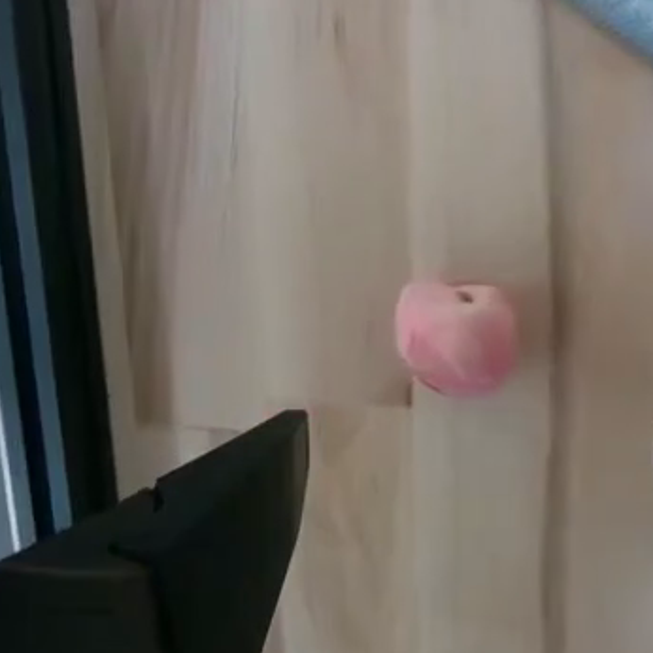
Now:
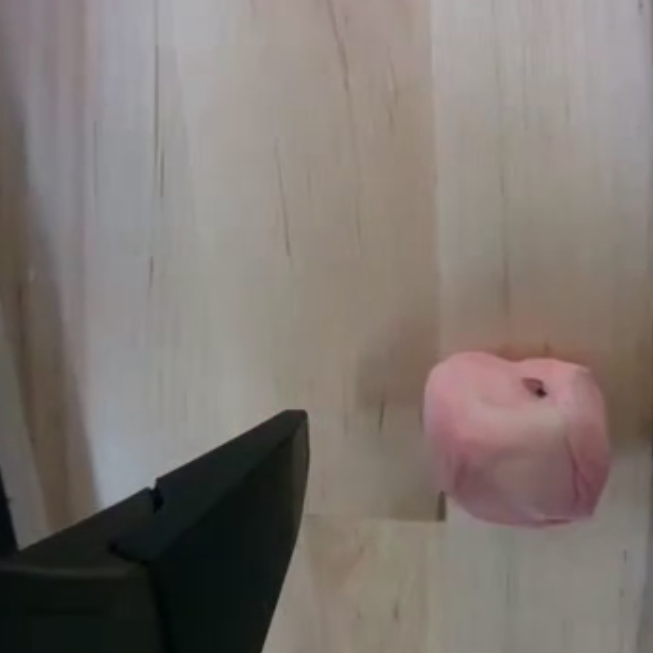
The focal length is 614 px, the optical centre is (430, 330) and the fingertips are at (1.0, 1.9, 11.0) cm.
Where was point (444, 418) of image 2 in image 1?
[407, 315]
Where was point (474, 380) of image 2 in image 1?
[427, 294]
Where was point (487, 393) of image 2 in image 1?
[435, 300]
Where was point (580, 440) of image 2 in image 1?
[493, 328]
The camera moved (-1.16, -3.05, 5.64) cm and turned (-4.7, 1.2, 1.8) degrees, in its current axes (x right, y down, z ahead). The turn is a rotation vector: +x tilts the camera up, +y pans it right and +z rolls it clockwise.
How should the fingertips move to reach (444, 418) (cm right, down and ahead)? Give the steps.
Match in image 1: (407, 315)
Lens distortion: small
Corrected for the turn = (407, 315) rotated by (4.7, -1.2, -1.8) degrees = (393, 265)
Shift in y = 265 - 418 = -153 px
Pixels from centre = 265 - 330 = -65 px
Depth = (focal length · move down - pixels from centre · move ahead) / shift = (614 · (-3.05) - (-65) · 5.64) / (-153) = (-1872.7 - (-366.6)) / (-153) = -1506.1 / (-153) = 9.8 cm
Right of the camera = (x - centre x) · depth / focal length = (444 - 430) · 9.8 / 614 = 0.2 cm
Down from the camera = (y - centre y) · depth / focal length = (418 - 330) · 9.8 / 614 = 1.4 cm
Offset = (right, down, depth) - fingertips = (0.2, 1.4, 9.8) - (1.0, 1.9, 11.0) = (-0.8, -0.5, -1.2) cm
Between the fingers? yes
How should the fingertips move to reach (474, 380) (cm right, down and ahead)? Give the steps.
Match in image 1: (427, 294)
Lens distortion: small
Corrected for the turn = (427, 294) rotated by (4.7, -1.2, -1.8) degrees = (412, 243)
Shift in y = 243 - 380 = -137 px
Pixels from centre = 243 - 330 = -87 px
Depth = (focal length · move down - pixels from centre · move ahead) / shift = (614 · (-3.05) - (-87) · 5.64) / (-137) = (-1872.7 - (-490.68)) / (-137) = -1382.02 / (-137) = 10.1 cm
Right of the camera = (x - centre x) · depth / focal length = (474 - 430) · 10.1 / 614 = 0.7 cm
Down from the camera = (y - centre y) · depth / focal length = (380 - 330) · 10.1 / 614 = 0.8 cm
Offset = (right, down, depth) - fingertips = (0.7, 0.8, 10.1) - (1.0, 1.9, 11.0) = (-0.3, -1.1, -0.9) cm
Between the fingers? maybe
